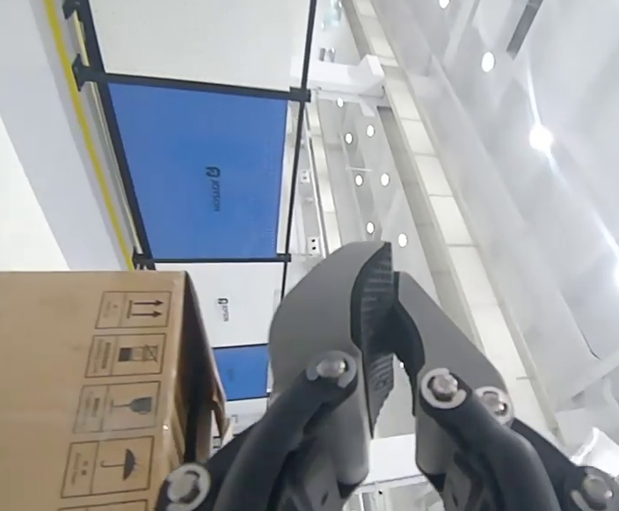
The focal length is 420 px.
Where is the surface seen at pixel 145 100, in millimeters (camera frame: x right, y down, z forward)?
(-870, -829, 2444)

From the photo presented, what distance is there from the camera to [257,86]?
2388mm

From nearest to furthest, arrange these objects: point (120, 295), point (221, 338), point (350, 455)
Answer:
point (350, 455), point (120, 295), point (221, 338)

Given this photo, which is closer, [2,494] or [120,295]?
[2,494]

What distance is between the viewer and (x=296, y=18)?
2149 mm

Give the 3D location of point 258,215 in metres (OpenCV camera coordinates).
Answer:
(-0.342, -0.283, 3.074)

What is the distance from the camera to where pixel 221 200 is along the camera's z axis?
9.698ft

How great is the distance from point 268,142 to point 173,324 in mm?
2425

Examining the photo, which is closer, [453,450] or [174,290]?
[453,450]

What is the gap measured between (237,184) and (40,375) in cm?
264.0

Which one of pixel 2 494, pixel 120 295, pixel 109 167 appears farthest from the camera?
pixel 109 167

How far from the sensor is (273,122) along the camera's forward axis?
2.552m

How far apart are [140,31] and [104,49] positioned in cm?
21.4

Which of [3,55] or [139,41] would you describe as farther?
[139,41]

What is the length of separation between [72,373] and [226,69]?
2280 mm

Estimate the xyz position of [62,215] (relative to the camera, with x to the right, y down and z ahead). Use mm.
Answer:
(-1156, -188, 2184)

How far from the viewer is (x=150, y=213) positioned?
3.037 meters

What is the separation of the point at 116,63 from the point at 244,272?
66.76 inches

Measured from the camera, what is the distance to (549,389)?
481.4cm

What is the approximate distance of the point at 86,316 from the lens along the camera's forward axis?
338mm

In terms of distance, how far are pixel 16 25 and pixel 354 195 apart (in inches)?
245.47

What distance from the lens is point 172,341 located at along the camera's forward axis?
33.0 cm

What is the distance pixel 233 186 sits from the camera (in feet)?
9.459
